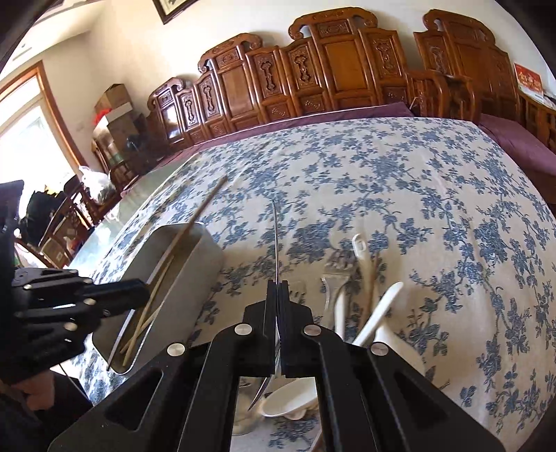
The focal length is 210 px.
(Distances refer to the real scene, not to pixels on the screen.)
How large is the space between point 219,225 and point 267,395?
263 mm

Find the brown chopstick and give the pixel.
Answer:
[205,205]

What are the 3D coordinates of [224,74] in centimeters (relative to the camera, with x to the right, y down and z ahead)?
(-35.6, -108.8, 112.2)

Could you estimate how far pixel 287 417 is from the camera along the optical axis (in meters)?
0.123

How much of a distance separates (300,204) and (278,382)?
23.6cm

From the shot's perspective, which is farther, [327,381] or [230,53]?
[230,53]

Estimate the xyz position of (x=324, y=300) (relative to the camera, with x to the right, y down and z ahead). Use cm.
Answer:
(4.6, 6.3, 19.4)

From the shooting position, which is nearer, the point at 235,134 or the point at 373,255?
the point at 373,255

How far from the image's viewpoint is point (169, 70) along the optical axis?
119.9cm

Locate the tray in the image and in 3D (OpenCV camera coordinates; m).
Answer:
(205, 254), at (-0.083, 0.023, 0.240)

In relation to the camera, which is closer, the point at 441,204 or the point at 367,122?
the point at 441,204

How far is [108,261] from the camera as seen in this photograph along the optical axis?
40.7cm

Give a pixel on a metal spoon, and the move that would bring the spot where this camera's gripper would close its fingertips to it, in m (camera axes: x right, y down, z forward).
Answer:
(276, 240), offset (-0.001, -0.029, 0.140)

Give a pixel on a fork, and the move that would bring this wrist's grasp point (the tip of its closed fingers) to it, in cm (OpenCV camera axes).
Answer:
[334,278], offset (5.3, 0.5, 6.7)

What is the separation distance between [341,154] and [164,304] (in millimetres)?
384

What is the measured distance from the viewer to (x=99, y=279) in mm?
367

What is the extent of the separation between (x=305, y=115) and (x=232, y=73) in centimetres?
58.7

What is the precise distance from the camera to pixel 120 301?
0.115 metres

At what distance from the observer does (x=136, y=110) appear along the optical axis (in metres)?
1.552

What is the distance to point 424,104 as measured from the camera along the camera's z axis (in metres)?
0.600

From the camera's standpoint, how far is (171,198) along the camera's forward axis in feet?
1.669
